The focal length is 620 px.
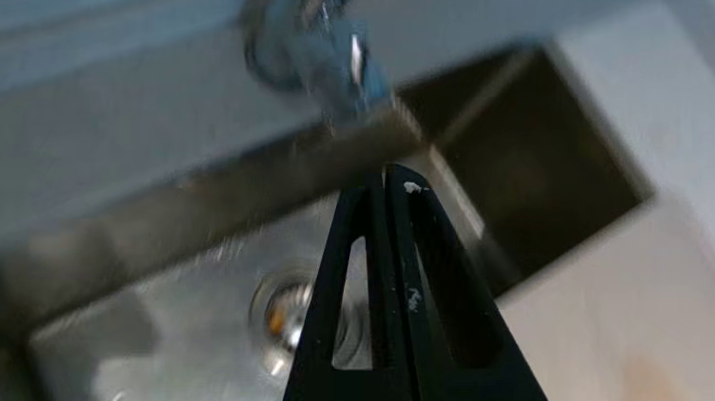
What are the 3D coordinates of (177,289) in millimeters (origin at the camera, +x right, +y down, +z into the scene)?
(-173, 86, 582)

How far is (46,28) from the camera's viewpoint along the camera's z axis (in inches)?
13.96

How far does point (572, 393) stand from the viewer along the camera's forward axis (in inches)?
16.66

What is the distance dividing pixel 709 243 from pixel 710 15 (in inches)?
9.02

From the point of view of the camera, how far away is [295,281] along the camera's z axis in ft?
2.06

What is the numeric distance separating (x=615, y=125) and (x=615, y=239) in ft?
0.38

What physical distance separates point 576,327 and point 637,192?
16.2cm

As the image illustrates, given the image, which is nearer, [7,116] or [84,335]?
[7,116]

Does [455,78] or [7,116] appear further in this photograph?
[455,78]

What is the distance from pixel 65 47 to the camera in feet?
1.23

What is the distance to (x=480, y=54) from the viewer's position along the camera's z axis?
530mm

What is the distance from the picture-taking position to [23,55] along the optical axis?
36.0 centimetres

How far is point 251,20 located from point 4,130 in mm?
184

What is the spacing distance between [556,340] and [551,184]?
219mm

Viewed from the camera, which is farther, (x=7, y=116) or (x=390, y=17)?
(x=390, y=17)

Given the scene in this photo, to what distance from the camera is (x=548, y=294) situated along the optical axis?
1.464ft

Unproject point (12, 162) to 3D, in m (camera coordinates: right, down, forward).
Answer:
(-0.209, -0.023, 0.362)

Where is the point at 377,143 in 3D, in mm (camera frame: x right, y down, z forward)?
(18, -55, 600)

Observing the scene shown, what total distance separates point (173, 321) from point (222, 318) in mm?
46

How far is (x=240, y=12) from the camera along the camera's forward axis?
0.44 meters

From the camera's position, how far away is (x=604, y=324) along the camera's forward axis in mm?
453
